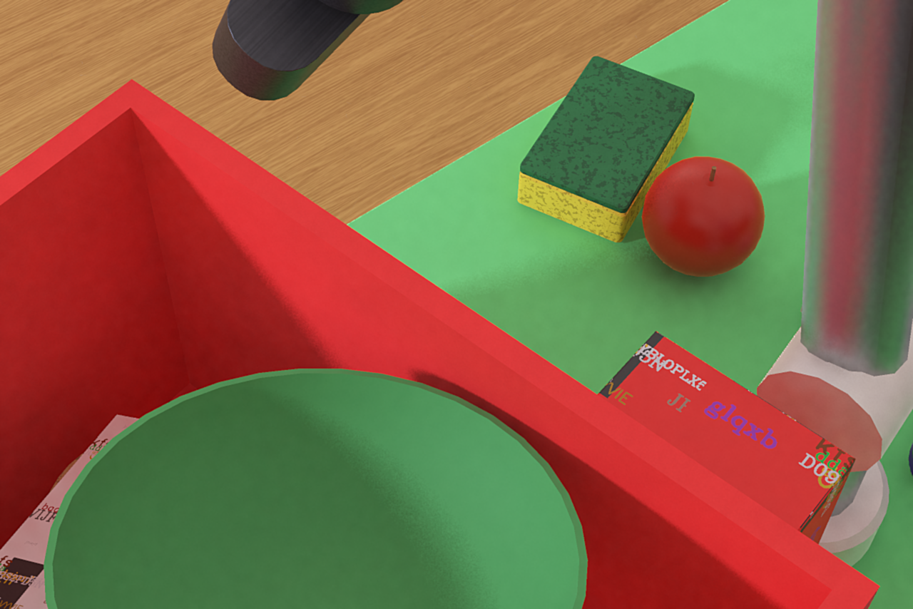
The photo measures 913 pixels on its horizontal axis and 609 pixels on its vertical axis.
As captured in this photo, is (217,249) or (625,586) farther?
(217,249)

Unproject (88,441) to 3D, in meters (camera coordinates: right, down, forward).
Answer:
(-0.189, 0.070, 0.802)

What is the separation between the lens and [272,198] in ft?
2.131

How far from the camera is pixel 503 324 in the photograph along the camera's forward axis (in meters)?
0.885

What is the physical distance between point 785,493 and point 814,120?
14.6 centimetres

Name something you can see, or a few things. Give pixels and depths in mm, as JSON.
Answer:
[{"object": "sponge", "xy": [605, 148], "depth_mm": 920}]

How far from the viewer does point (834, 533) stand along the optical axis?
77.0 cm

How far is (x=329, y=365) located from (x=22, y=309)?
13.9 centimetres

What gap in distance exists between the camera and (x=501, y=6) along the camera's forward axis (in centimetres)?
193.3

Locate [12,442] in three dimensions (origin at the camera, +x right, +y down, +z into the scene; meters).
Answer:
(-0.212, 0.066, 0.747)

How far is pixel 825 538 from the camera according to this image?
768 millimetres

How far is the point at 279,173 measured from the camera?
1.764 meters

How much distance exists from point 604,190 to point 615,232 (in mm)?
28

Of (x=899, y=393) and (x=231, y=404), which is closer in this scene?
(x=231, y=404)

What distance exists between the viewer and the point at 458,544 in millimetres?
619

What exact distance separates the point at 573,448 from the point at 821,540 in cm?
21.6

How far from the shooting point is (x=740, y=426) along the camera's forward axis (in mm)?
633

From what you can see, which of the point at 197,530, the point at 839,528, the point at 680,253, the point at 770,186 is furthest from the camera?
the point at 770,186
